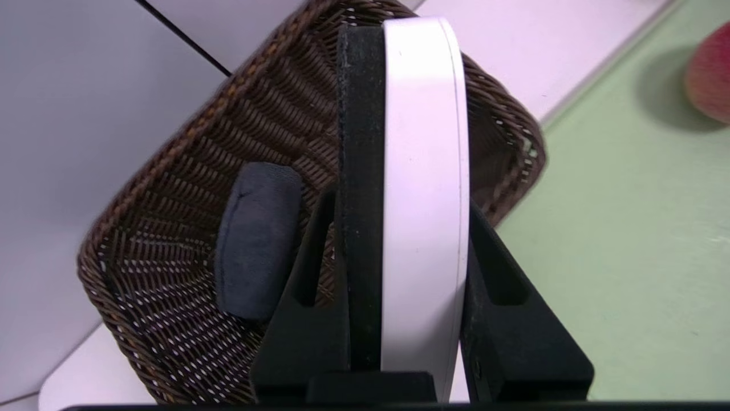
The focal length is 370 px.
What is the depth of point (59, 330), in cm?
34.8
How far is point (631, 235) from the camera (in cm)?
27.8
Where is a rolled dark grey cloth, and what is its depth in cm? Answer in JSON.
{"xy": [256, 240], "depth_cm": 28.7}
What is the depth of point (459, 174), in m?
0.077
